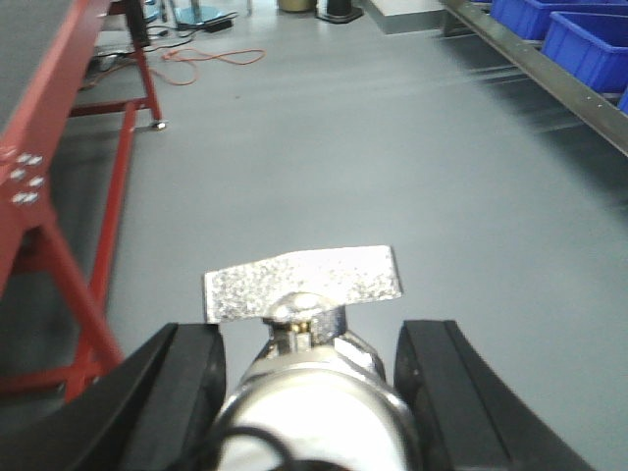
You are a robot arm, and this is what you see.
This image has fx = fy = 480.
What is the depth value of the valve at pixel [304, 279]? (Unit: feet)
0.5 ft
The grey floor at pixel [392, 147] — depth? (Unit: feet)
6.8 ft
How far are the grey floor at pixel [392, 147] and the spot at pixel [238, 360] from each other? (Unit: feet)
3.9 ft
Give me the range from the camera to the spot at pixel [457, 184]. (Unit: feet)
6.2 ft
